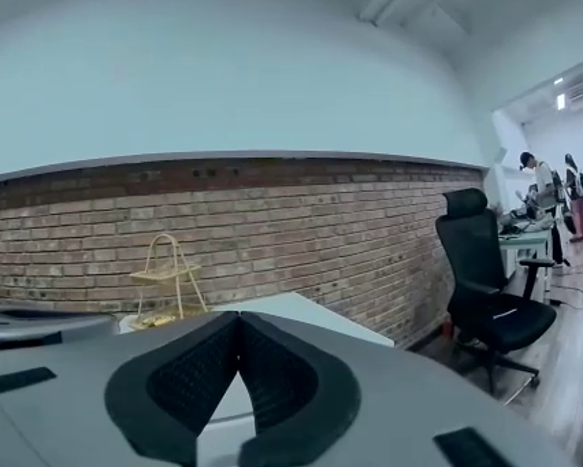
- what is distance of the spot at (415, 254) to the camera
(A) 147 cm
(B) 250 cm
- (A)
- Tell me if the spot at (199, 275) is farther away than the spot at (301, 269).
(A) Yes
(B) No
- (B)
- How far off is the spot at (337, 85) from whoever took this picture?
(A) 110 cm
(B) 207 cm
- (A)
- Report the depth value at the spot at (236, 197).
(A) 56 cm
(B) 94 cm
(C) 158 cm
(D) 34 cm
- (B)
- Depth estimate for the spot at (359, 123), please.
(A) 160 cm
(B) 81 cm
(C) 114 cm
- (C)
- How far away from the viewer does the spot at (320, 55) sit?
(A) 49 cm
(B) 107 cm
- (B)
